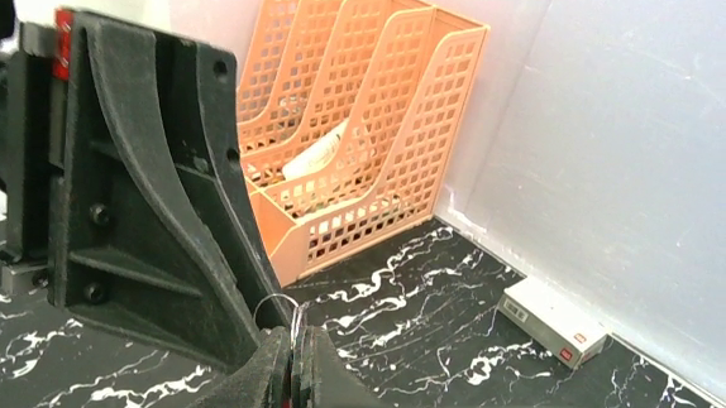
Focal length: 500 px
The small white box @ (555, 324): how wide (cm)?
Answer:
6 centimetres
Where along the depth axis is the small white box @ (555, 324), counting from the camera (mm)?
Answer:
566 millimetres
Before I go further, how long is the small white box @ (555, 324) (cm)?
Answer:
12 centimetres
